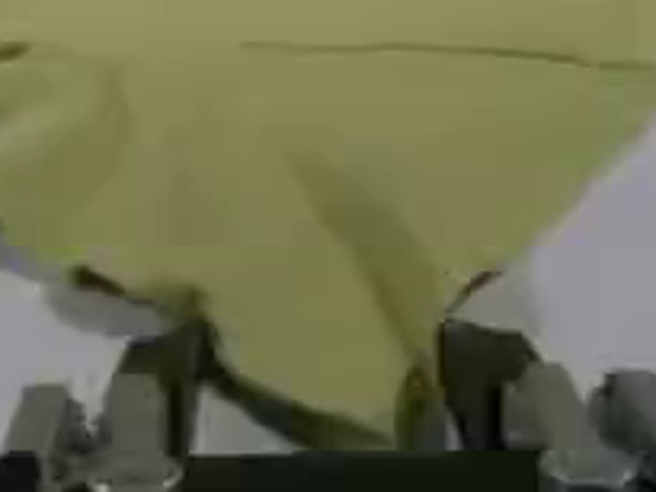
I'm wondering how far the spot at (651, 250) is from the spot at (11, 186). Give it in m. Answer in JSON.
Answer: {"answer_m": 0.163}
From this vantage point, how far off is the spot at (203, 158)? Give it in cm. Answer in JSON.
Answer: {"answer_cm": 28.6}
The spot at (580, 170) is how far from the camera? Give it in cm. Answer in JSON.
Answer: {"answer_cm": 29.0}
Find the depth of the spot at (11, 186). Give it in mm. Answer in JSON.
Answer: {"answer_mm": 271}
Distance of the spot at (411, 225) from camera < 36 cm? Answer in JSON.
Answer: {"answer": true}
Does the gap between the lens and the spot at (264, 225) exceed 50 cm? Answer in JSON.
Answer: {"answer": false}
